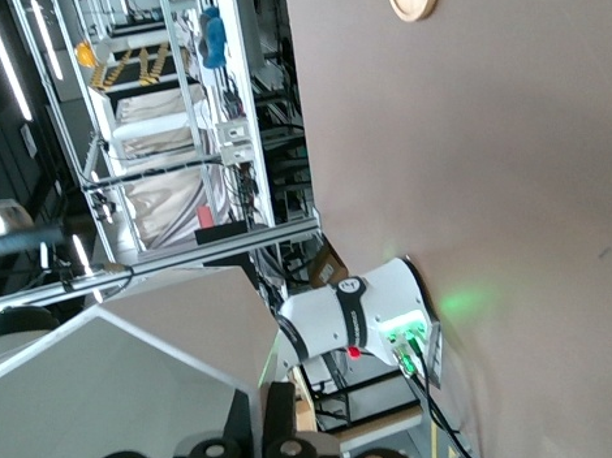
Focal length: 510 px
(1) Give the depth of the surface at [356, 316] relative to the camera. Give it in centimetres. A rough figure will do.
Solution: I'd say 87 centimetres.
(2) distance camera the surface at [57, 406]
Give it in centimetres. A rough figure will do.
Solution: Roughly 16 centimetres from the viewpoint.
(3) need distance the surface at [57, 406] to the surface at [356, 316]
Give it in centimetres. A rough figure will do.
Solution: About 74 centimetres, straight-line.
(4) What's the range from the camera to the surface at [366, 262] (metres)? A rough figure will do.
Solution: The camera is 1.20 metres from the surface at [366, 262].
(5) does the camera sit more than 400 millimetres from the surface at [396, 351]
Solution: yes
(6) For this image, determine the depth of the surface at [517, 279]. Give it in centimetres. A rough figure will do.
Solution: 60 centimetres from the camera.
